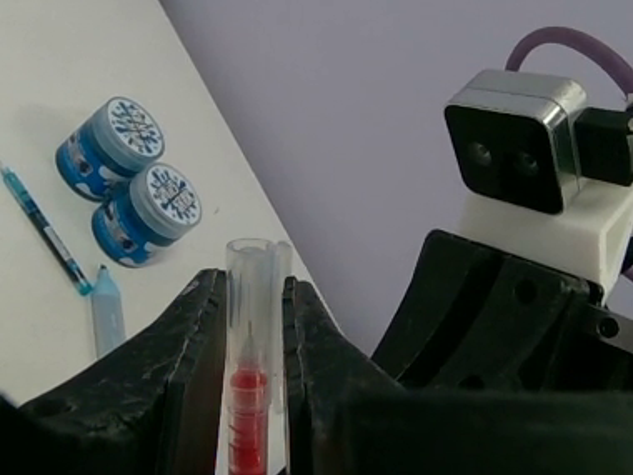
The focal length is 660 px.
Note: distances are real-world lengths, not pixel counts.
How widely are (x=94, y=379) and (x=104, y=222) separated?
0.472m

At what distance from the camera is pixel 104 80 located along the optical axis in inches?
26.26

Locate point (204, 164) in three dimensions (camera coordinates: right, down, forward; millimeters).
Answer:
(-129, -84, 742)

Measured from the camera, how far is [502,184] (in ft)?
0.749

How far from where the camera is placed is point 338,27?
0.805 meters

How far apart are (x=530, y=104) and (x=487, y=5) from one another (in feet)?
1.896

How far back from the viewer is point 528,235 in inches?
8.86

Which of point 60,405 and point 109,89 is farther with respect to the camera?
point 109,89

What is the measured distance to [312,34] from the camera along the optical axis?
2.692 ft

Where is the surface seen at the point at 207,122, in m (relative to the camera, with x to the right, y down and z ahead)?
(-0.136, -0.143, 0.802)

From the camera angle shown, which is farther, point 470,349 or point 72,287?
point 72,287

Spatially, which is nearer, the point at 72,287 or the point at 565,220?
the point at 565,220

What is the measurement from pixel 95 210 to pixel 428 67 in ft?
1.387

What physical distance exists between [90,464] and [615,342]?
18.2 cm

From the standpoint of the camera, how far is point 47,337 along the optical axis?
0.448m

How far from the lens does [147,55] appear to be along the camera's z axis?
76.5 cm

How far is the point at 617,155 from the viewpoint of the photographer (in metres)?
0.206

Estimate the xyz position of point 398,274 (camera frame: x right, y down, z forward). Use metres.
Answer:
(0.100, 0.044, 0.811)

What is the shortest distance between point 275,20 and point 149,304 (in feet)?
1.490

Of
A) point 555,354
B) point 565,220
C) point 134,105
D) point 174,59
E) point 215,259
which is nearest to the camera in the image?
point 555,354

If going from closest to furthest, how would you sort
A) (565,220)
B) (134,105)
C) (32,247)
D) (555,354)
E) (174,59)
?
(555,354), (565,220), (32,247), (134,105), (174,59)

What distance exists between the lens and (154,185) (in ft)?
1.707

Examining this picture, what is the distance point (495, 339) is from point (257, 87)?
2.345ft
